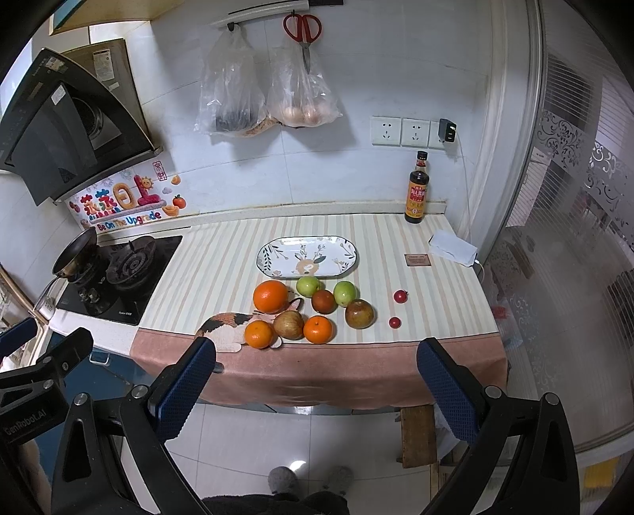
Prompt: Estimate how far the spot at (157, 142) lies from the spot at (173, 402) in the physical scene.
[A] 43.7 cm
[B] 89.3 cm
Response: [B]

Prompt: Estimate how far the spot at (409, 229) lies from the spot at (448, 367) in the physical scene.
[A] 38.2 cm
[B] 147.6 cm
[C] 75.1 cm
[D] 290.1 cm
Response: [C]

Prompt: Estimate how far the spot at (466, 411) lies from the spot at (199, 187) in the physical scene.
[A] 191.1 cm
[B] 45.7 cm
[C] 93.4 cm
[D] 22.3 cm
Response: [C]

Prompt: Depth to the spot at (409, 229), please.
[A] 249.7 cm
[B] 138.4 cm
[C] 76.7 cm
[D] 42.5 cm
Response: [C]

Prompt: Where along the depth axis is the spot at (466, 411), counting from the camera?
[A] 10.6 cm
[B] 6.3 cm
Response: [B]

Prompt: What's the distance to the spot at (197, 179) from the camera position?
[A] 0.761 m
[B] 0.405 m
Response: [A]

